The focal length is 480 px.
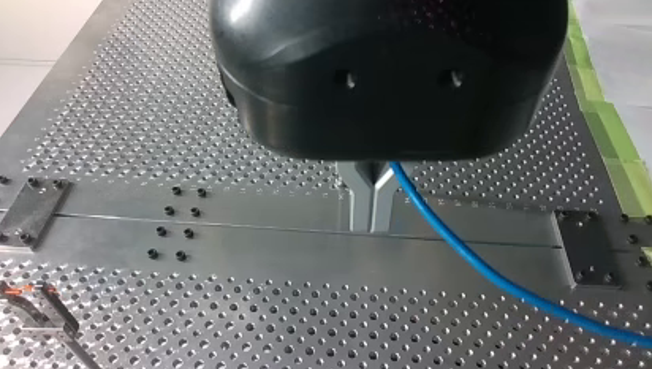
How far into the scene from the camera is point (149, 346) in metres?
0.453

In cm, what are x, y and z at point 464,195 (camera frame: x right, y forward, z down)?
(16.8, 57.9, 1.3)

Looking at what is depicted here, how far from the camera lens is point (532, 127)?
66.2 cm

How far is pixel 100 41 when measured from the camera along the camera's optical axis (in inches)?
31.18

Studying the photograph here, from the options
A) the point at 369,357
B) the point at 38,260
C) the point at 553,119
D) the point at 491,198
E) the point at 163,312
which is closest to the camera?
the point at 369,357

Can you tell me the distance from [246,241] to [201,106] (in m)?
0.247

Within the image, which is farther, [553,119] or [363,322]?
[553,119]

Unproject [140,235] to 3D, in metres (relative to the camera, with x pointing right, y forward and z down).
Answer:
(-0.207, 0.538, 0.056)

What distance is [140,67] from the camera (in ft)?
2.451

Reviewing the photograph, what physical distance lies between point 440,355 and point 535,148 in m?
0.327

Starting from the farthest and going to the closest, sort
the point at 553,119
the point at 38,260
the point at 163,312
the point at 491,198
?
1. the point at 553,119
2. the point at 491,198
3. the point at 38,260
4. the point at 163,312

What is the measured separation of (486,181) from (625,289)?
0.189m

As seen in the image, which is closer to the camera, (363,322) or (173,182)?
(363,322)

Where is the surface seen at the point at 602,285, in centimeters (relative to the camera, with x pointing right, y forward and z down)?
(28.5, 49.1, 10.5)

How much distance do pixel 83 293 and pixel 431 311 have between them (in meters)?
0.352

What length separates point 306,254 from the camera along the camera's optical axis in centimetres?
52.2

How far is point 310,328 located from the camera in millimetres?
466

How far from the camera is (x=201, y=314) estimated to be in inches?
18.78

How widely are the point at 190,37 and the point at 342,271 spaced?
19.98 inches

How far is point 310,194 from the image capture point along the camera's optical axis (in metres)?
0.580

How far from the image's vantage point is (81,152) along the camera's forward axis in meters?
0.623

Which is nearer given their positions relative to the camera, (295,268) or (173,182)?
(295,268)

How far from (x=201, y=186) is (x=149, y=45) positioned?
1.084ft
